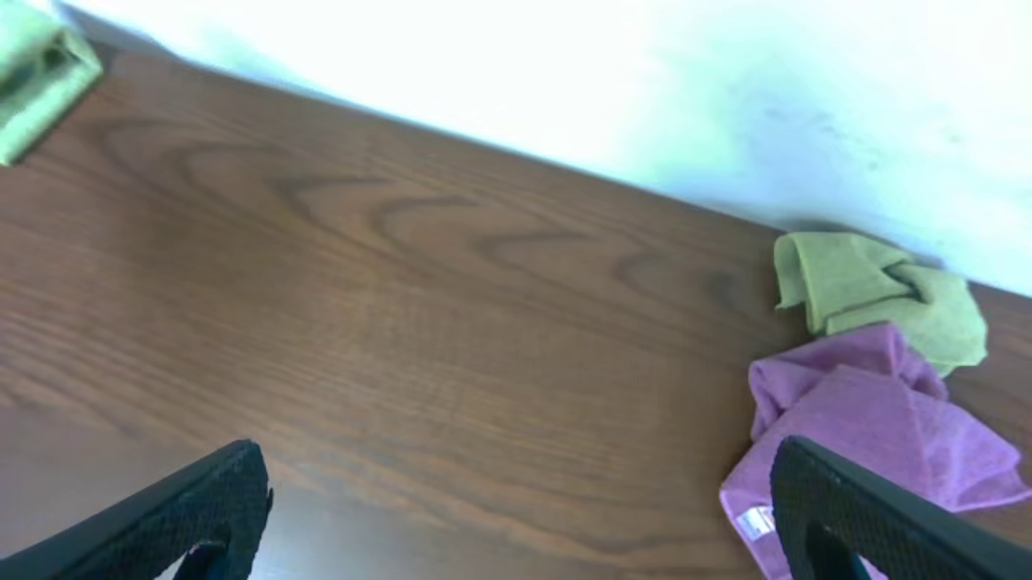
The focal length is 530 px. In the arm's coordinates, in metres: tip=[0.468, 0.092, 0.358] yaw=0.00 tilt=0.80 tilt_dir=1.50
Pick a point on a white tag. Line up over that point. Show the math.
White tag: at (750, 519)
Going straight down, the gripper lands at: (479, 486)
Gap right in the picture ~ 0.222 m
Gap up in the picture ~ -0.023 m
Picture right, in the arm's axes = (cos(yaw), sin(yaw)) = (cos(0.00), sin(0.00)) = (1.000, 0.000)
Picture up, in the arm's axes = (-sin(yaw), cos(yaw)) = (0.000, 1.000)
Move = gap right * picture right + gap up * picture up = 0.222 * (1.000, 0.000) + (-0.023) * (0.000, 1.000) = (0.222, -0.023) m
Goal = tip + move = (0.468, 0.092) + (0.222, -0.023) = (0.690, 0.069) m
Length of the move = sqrt(0.222**2 + (-0.023)**2) = 0.223 m
Already lined up (within 0.02 m)? 0.223 >= 0.02, so no
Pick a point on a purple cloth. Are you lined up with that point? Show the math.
Purple cloth: at (871, 451)
Going straight down, the gripper lands at: (479, 486)
Gap right in the picture ~ 0.297 m
Gap up in the picture ~ 0.027 m
Picture right, in the arm's axes = (cos(yaw), sin(yaw)) = (cos(0.00), sin(0.00)) = (1.000, 0.000)
Picture up, in the arm's axes = (-sin(yaw), cos(yaw)) = (0.000, 1.000)
Move = gap right * picture right + gap up * picture up = 0.297 * (1.000, 0.000) + 0.027 * (0.000, 1.000) = (0.297, 0.027) m
Goal = tip + move = (0.468, 0.092) + (0.297, 0.027) = (0.765, 0.119) m
Length of the move = sqrt(0.297**2 + 0.027**2) = 0.298 m
Lined up (within 0.02 m)? 0.298 >= 0.02, so no
